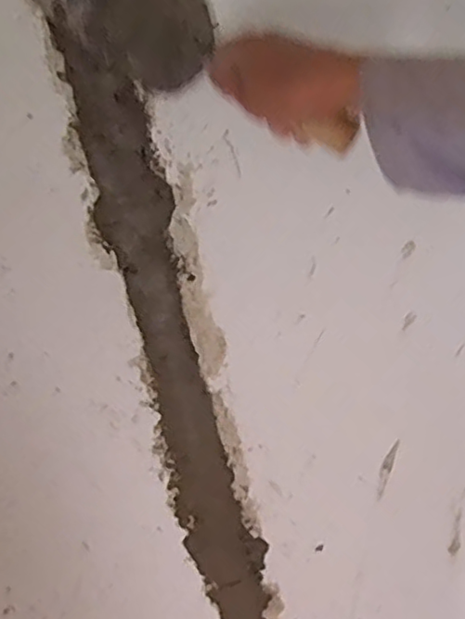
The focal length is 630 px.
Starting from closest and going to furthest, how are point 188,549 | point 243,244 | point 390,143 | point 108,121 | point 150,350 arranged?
point 390,143
point 108,121
point 243,244
point 150,350
point 188,549

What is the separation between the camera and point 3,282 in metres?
0.668

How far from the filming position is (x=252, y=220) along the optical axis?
624mm

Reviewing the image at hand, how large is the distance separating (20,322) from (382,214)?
1.311 feet

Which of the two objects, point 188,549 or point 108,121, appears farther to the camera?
point 188,549

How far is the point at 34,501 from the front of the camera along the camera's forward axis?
2.735ft

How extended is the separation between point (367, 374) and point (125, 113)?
1.258 ft

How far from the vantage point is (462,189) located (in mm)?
427

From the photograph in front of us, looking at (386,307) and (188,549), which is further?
(188,549)

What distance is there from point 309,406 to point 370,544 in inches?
10.47

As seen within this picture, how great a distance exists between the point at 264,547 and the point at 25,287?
47.5 centimetres

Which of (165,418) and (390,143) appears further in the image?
(165,418)

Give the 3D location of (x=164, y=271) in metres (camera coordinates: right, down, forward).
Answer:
(-0.069, -0.039, 0.655)

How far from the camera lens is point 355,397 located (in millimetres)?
728

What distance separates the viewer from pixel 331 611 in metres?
0.945

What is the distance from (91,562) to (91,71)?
2.137 feet

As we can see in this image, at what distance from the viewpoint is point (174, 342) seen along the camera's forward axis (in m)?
0.699

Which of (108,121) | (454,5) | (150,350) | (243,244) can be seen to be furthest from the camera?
(150,350)

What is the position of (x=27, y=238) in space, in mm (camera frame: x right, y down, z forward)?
(-202, -71, 641)

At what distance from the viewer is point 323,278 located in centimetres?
65.5

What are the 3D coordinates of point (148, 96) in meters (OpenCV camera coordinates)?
(-0.074, -0.191, 0.565)

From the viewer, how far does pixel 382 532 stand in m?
0.845

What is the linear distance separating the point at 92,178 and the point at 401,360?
15.23 inches
